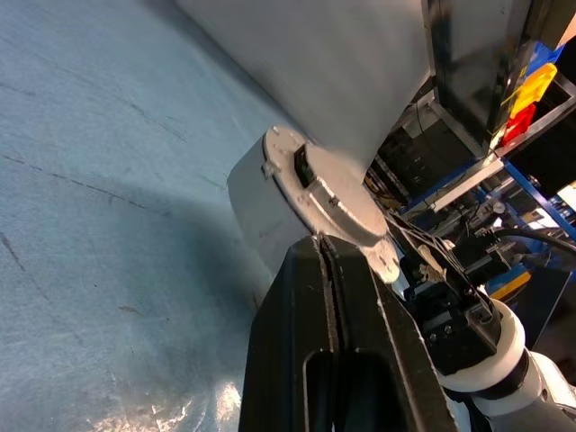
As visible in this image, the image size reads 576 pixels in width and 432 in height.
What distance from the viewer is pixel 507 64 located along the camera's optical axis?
636 mm

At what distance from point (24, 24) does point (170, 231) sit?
140 millimetres

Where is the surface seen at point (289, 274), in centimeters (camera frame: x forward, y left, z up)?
(7.5, 0.0, -1.2)

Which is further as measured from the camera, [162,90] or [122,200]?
[162,90]

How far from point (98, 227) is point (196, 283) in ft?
0.165

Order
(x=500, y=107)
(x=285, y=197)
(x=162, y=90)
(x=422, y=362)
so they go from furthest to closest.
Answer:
(x=500, y=107) > (x=162, y=90) > (x=285, y=197) > (x=422, y=362)

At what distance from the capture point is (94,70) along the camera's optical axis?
8.52 inches

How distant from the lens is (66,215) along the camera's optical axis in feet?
0.429

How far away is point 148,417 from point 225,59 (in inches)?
23.62

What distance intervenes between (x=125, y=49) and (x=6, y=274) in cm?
24.1

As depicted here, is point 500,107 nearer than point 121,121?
No

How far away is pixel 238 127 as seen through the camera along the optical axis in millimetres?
408

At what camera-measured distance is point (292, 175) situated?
136 mm

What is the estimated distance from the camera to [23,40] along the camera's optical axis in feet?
0.581

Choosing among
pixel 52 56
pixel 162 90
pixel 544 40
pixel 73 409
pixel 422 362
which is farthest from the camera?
pixel 544 40

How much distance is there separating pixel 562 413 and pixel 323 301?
250mm

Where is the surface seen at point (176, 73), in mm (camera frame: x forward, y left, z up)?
(350, 112, 147)

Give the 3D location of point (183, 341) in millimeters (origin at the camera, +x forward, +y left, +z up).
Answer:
(139, 42, -48)

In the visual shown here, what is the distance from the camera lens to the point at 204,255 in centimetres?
18.8

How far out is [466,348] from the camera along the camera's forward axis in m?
0.196

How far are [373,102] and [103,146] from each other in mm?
860

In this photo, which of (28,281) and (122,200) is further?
(122,200)

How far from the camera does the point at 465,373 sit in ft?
0.661
